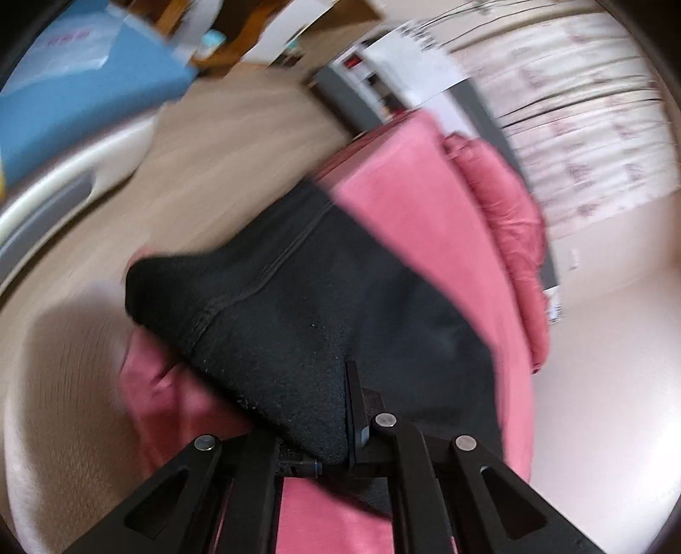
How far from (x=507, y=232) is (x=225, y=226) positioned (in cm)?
124.2

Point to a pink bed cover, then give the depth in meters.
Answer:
[426,222], 0.399 meters

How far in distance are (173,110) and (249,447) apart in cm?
102.6

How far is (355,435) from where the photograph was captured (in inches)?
2.82

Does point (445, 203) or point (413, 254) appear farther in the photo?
point (445, 203)

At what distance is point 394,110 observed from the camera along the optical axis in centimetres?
135.1

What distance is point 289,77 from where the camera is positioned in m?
1.22

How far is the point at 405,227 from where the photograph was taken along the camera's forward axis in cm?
33.7

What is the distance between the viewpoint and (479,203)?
40.65 inches

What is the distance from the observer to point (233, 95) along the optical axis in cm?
82.9

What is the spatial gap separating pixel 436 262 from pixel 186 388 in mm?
359

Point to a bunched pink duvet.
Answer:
(507, 205)

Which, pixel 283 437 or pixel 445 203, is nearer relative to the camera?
pixel 283 437

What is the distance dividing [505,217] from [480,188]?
207mm

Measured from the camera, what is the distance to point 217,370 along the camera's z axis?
8.8cm

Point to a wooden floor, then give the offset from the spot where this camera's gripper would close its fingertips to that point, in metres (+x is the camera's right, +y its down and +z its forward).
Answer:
[221, 141], offset (-0.395, -0.580, 0.609)

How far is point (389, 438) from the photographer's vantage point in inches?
2.71

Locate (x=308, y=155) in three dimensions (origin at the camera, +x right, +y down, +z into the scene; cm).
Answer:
(-11.9, -64.9, 107.9)

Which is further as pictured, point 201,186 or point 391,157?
point 201,186

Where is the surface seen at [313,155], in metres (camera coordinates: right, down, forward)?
(-0.097, -0.665, 1.106)
